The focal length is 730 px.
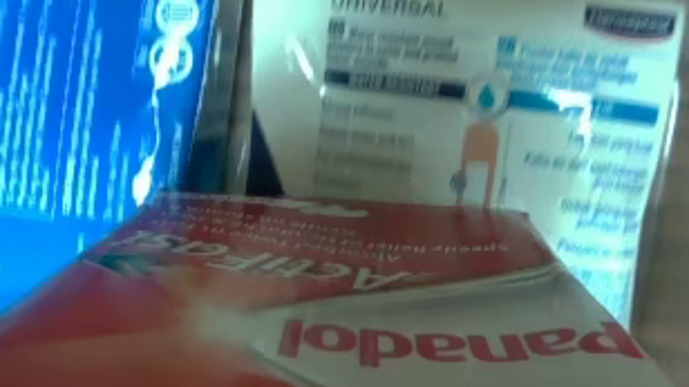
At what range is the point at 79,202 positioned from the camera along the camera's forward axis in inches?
5.98

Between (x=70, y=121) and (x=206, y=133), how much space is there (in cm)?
2.9

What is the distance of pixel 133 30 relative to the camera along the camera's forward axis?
0.148 m

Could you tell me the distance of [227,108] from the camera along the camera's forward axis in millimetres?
157

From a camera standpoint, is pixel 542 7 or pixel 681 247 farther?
pixel 681 247

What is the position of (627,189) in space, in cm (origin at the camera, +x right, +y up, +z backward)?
(5.7, 0.1, -15.0)

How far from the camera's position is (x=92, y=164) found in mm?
151

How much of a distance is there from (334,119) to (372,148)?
10 millimetres

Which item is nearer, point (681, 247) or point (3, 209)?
point (3, 209)

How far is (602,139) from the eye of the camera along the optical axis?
14.9 cm

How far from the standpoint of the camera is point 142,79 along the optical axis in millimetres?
148

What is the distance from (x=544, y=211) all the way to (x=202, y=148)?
0.239 feet

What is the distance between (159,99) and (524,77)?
7.5cm

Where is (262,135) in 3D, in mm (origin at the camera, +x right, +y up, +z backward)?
(-18, 13, -158)

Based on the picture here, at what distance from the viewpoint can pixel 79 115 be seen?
0.150m

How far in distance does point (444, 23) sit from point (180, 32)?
0.055 meters

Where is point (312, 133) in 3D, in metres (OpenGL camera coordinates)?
(-0.007, 0.013, -0.156)

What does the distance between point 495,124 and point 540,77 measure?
0.043ft

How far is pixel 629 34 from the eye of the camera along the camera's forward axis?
146 mm

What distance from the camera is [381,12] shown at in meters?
0.151
